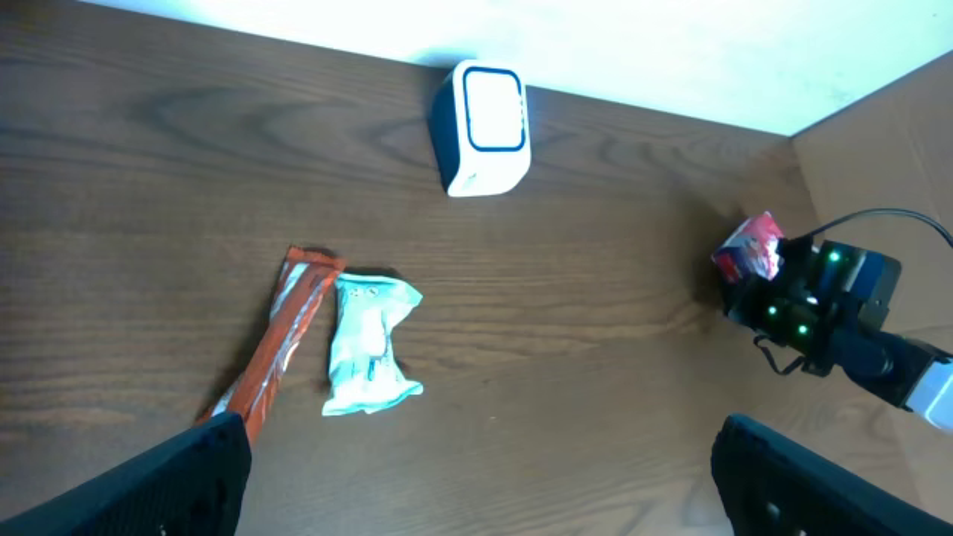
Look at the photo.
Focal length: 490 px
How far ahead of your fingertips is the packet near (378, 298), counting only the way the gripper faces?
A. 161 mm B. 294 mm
B. 294 mm
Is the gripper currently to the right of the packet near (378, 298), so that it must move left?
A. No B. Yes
B. Yes
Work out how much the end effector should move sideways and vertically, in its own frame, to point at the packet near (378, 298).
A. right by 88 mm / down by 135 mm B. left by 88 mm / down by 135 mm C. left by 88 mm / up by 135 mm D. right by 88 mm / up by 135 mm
B. left by 88 mm / down by 135 mm
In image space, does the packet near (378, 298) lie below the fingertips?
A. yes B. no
B. no
